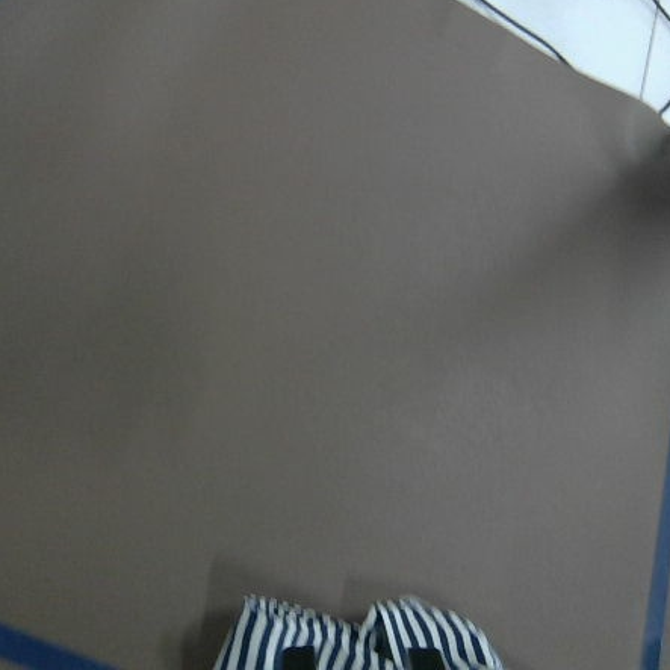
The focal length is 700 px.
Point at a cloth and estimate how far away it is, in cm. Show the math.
Pixel: (401, 625)
Edge pixels: (229, 633), (483, 633)
Apparent size = 483 - 229 = 254 px
Real size ~ 10.1 cm
Distance from the camera = focal length * real size / apparent size = 700 * 10.1 / 254 = 27.8 cm
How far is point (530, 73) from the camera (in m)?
0.418
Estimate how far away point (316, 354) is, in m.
0.309
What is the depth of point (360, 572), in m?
0.282
